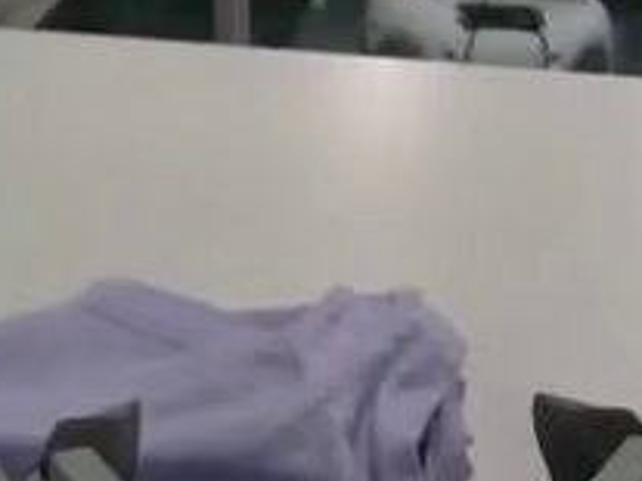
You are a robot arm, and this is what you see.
[INFO] depth reading for the surface at (4, 287) (inches): 15.0
[INFO] depth reading for the surface at (218, 342) (inches): 13.5
[INFO] depth reading for the surface at (274, 26) (inches): 116.4
[INFO] depth reading for the surface at (128, 352) (inches): 13.4
[INFO] depth reading for the surface at (107, 203) (inches): 17.2
[INFO] depth reading for the surface at (609, 100) (inches): 21.3
[INFO] camera-to-surface at (249, 88) distance (inches): 21.3
